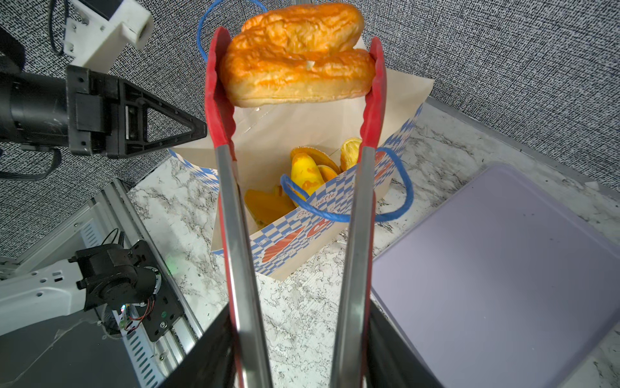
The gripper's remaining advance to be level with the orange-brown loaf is 7 centimeters.
